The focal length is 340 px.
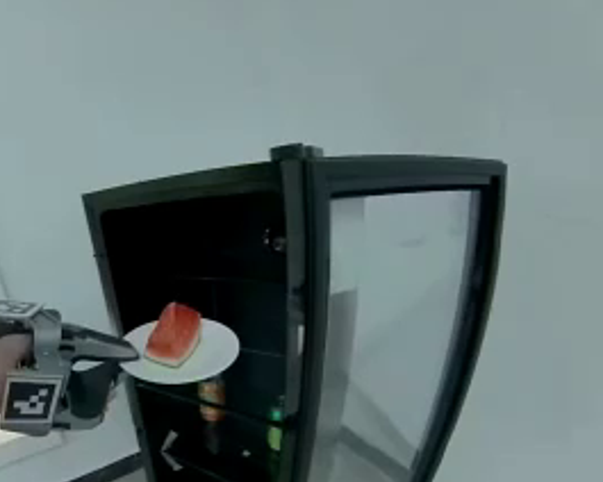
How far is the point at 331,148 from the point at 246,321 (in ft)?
2.069

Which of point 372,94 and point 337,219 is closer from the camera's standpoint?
point 337,219

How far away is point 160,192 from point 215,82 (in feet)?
2.822

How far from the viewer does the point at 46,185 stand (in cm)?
80.0

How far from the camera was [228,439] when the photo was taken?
81.9 cm

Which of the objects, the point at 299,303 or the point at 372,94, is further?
the point at 372,94

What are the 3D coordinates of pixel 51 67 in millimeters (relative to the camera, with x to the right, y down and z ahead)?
(-614, -541, 797)

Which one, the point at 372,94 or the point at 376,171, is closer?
the point at 376,171

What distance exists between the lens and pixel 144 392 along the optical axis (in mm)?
626

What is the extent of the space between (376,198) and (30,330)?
42.7 centimetres

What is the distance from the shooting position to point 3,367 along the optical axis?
0.673 feet

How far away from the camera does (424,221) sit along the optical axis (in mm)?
570

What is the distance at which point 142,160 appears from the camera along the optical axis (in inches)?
39.97

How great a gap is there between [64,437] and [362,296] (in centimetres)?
107.2

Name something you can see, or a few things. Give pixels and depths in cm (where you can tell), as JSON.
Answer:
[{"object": "fridge", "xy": [194, 267]}, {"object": "plate", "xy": [203, 358], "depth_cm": 38.2}]

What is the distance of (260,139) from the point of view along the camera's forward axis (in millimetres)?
1319

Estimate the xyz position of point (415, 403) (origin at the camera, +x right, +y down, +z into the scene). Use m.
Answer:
(0.244, 0.299, 0.681)

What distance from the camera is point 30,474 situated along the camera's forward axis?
73.1 centimetres
